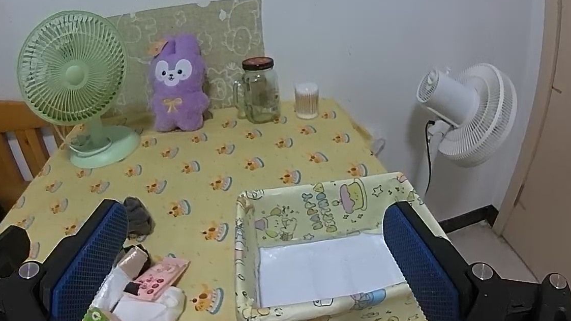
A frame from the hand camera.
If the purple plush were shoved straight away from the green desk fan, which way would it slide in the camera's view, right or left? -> Right.
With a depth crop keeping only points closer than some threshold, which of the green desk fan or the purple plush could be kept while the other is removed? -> The green desk fan.
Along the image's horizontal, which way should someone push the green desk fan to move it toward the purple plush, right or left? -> Right.
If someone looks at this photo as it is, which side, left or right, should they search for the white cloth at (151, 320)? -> Left.
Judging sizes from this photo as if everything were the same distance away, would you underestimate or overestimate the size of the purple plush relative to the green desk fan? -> Underestimate.
